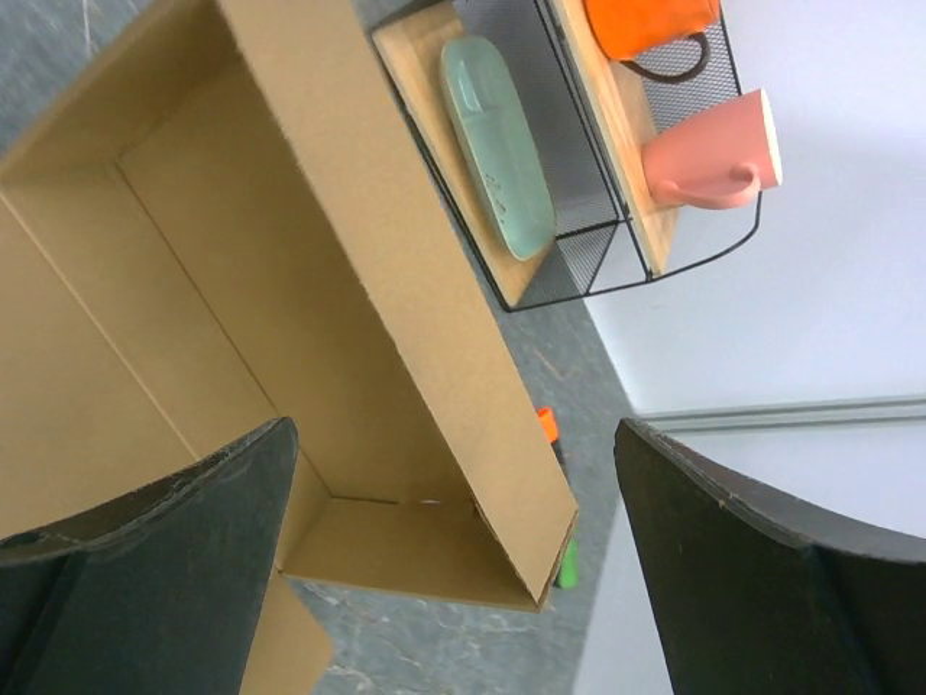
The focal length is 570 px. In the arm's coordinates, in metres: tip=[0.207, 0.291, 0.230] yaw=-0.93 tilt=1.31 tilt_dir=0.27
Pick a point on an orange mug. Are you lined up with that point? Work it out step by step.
Orange mug: at (628, 28)
Going straight down, the gripper lands at: (103, 463)
Offset right in the picture ~ 0.250 m
Offset up in the picture ~ 0.336 m
Picture right, in the arm's axes = (cos(yaw), sin(yaw)) = (cos(-0.93), sin(-0.93)) = (0.598, -0.802)
Picture up, in the arm's axes = (-sin(yaw), cos(yaw)) = (0.802, 0.598)
Move = offset right * picture right + offset up * picture up = 0.250 * (0.598, -0.802) + 0.336 * (0.802, 0.598) = (0.419, 0.000) m
Target = tip + move = (0.207, 0.291) + (0.419, 0.000) = (0.626, 0.291) m
Distance to move = sqrt(0.419**2 + 0.000**2) = 0.419 m
Lined up (within 0.02 m)? 0.419 >= 0.02, so no
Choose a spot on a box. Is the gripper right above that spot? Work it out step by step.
Box: at (233, 254)
Going straight down, the gripper lands at: (103, 463)
Offset right in the picture ~ 0.031 m
Offset up in the picture ~ 0.108 m
Picture right, in the arm's axes = (cos(yaw), sin(yaw)) = (cos(-0.93), sin(-0.93)) = (0.598, -0.802)
Picture up, in the arm's axes = (-sin(yaw), cos(yaw)) = (0.802, 0.598)
Move = offset right * picture right + offset up * picture up = 0.031 * (0.598, -0.802) + 0.108 * (0.802, 0.598) = (0.105, 0.040) m
Target = tip + move = (0.207, 0.291) + (0.105, 0.040) = (0.312, 0.331) m
Distance to move = sqrt(0.105**2 + 0.040**2) = 0.112 m
Lined up (within 0.02 m)? 0.112 >= 0.02, so no
